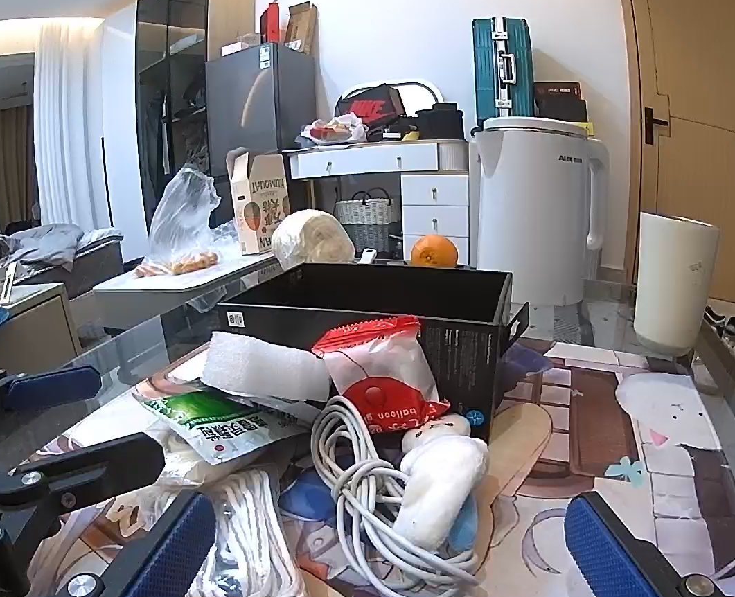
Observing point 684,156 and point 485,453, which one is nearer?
point 485,453

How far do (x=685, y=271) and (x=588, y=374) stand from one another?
139mm

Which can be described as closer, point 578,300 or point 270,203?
point 578,300

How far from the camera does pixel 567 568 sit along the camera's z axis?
136 millimetres

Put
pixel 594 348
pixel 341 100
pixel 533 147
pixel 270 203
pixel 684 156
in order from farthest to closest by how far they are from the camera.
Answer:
pixel 341 100 → pixel 684 156 → pixel 270 203 → pixel 533 147 → pixel 594 348

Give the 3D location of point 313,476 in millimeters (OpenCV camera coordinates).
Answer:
(-29, 93, 209)

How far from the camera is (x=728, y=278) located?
1.88 meters

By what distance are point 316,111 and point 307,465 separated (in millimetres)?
2765

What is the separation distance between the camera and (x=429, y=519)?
127 mm

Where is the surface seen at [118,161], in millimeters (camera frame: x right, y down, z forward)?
(-1981, -1193, 2884)

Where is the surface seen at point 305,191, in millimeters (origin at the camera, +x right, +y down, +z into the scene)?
(-372, -648, 2484)

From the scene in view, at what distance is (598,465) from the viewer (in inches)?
7.78

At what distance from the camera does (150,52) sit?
8.198 ft

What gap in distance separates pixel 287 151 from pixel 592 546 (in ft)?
8.07

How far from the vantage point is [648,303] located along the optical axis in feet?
1.12

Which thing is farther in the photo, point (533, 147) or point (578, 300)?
point (578, 300)

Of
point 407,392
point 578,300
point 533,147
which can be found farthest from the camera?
point 578,300

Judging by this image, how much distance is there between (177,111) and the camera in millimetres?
2620

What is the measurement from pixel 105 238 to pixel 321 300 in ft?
6.22

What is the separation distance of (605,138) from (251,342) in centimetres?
247.7

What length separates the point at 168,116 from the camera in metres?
2.63

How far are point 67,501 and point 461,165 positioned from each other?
2152mm

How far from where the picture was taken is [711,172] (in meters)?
1.78
